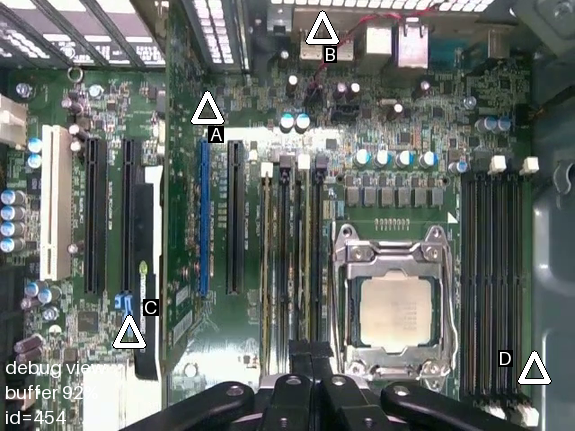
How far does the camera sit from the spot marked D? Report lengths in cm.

about 21.8 cm

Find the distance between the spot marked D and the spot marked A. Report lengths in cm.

about 25.7 cm

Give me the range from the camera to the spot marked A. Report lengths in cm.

about 21.5 cm

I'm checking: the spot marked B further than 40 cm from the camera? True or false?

false

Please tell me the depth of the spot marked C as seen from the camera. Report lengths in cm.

about 21.0 cm

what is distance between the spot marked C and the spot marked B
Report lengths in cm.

about 20.7 cm

